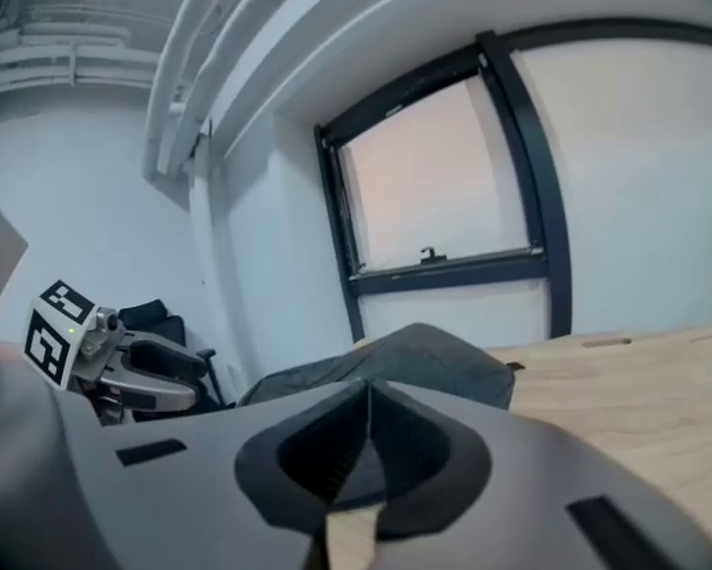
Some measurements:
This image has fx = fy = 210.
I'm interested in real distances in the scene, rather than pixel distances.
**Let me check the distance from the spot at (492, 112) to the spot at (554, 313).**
They're about 765mm apart.

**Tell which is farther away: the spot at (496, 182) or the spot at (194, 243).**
That would be the spot at (194, 243).

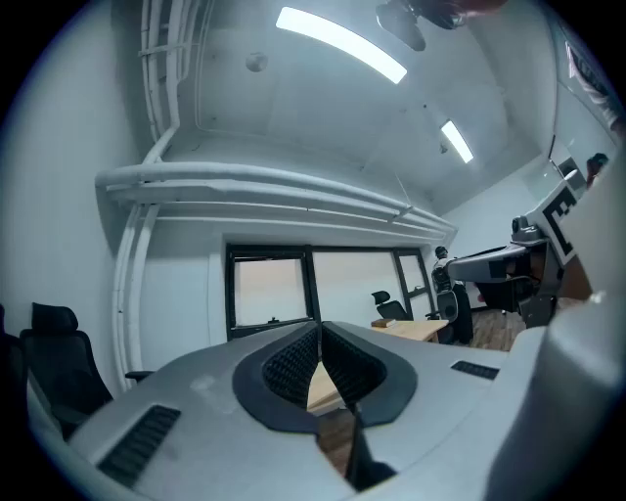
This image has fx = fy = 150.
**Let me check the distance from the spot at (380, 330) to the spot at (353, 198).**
They're about 1267mm apart.

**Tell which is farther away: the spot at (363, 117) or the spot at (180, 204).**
That would be the spot at (363, 117).

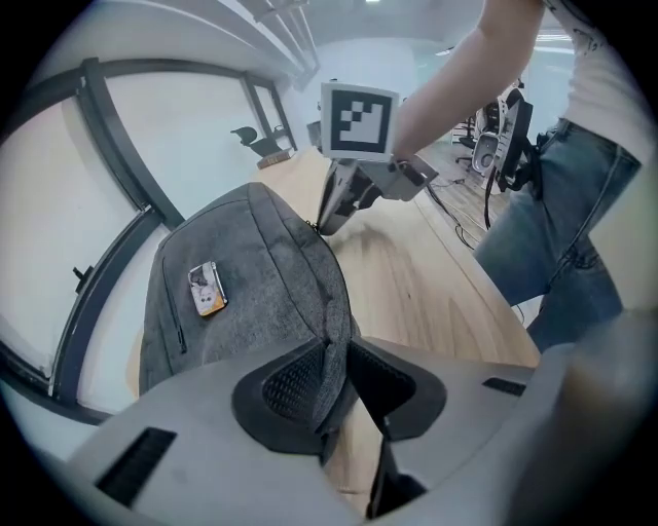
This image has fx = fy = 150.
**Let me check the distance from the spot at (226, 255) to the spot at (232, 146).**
They're about 1396mm apart.

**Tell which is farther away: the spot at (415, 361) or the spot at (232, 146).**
That would be the spot at (232, 146).

